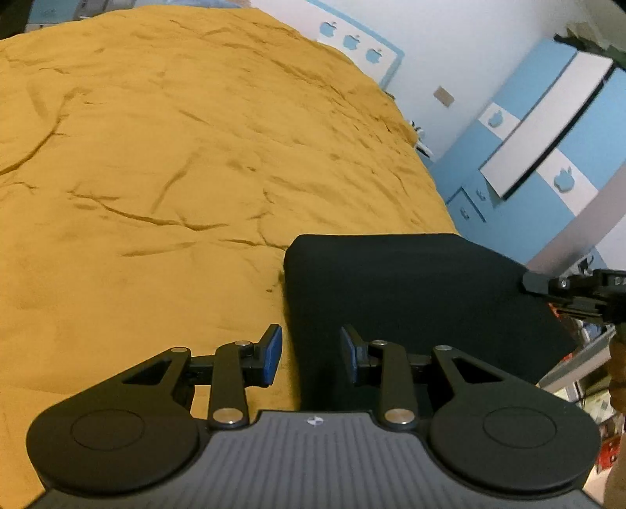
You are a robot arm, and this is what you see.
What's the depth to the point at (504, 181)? 150.6 cm.
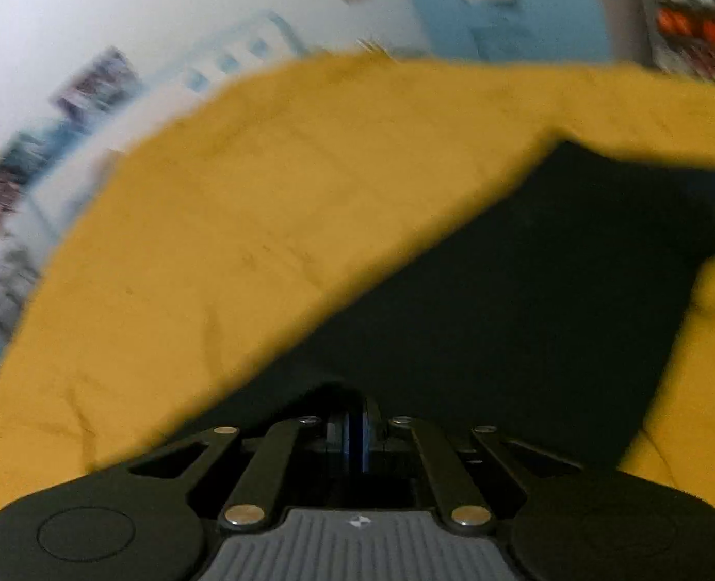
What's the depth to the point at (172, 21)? 139.8 cm.
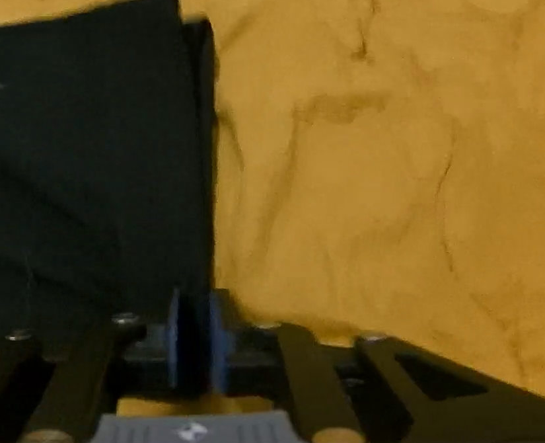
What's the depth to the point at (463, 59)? 23.1 cm.
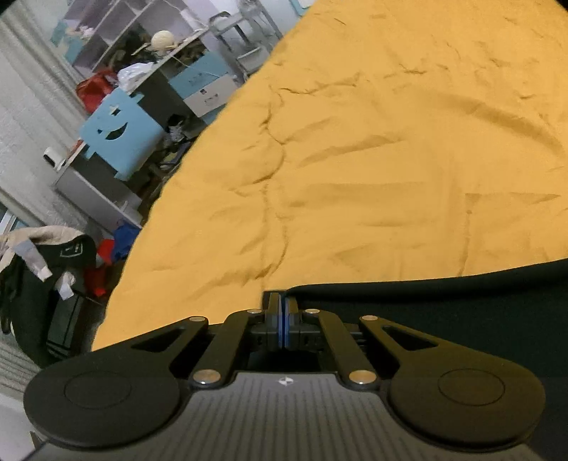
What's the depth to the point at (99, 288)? 133.8 cm.
